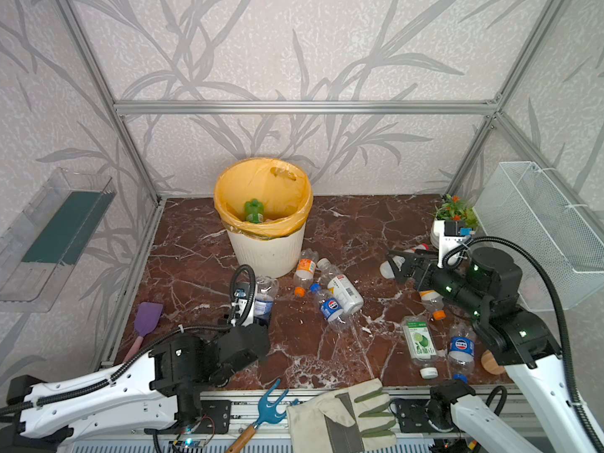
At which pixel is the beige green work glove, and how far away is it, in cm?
(353, 420), 73.6 cm
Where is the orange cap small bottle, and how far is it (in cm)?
(303, 277), 98.4 cm
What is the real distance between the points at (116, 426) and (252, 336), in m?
0.289
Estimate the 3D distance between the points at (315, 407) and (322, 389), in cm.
5.4
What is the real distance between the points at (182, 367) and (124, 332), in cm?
53.9
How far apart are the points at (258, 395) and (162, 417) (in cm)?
26.6
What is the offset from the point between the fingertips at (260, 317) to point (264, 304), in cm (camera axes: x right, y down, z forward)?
1.3, -4.1, -4.6
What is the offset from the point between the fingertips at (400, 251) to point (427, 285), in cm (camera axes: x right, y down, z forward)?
2.2, 5.8, -8.3
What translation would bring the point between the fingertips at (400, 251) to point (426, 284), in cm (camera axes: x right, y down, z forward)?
1.7, 5.5, -8.8
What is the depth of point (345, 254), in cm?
105.9
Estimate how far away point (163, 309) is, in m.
0.916
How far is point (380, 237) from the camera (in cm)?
110.6
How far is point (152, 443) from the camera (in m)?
0.709
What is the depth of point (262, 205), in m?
1.029
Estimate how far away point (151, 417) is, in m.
0.590
